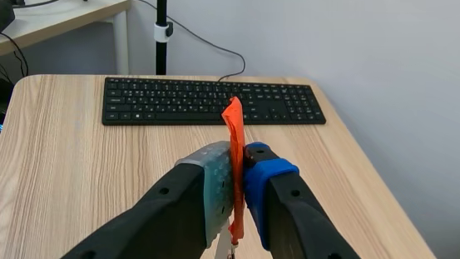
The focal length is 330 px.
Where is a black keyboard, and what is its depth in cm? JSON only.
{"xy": [212, 99], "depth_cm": 61.3}
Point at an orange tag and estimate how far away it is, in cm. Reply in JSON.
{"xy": [237, 175], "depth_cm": 12.3}
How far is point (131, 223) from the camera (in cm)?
7.2
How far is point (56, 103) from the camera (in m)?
0.534
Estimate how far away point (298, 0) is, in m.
0.680
